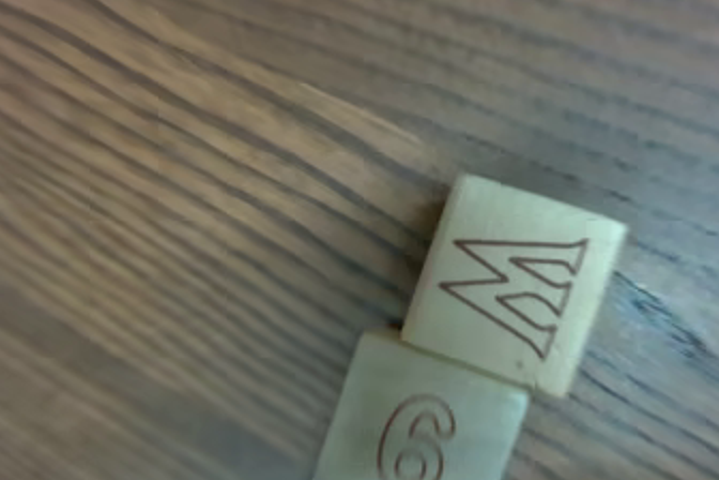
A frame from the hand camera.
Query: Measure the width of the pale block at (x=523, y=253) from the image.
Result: 1.1 in
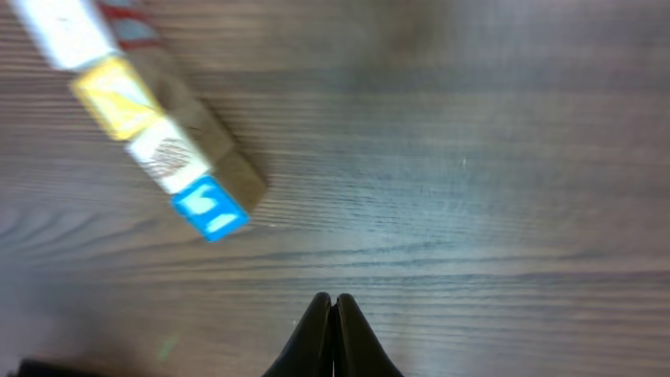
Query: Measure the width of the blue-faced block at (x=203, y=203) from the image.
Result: 1.2 in
